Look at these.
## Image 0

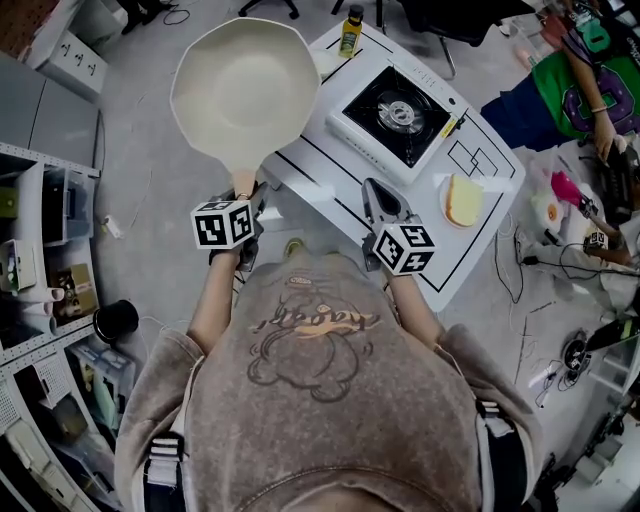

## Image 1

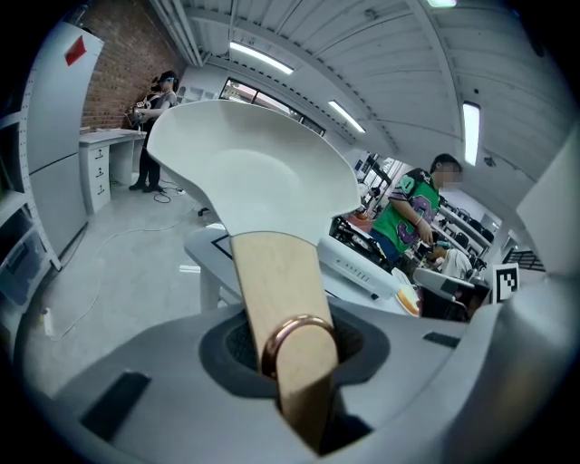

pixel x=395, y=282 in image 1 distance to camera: 28.9 cm
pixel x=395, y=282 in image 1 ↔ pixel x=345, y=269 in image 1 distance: 14.5 cm
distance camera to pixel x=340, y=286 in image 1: 31.8 cm
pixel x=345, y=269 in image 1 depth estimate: 31.1 cm
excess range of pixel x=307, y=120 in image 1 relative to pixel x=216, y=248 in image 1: 333.6 cm
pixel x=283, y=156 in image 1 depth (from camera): 22.0 cm
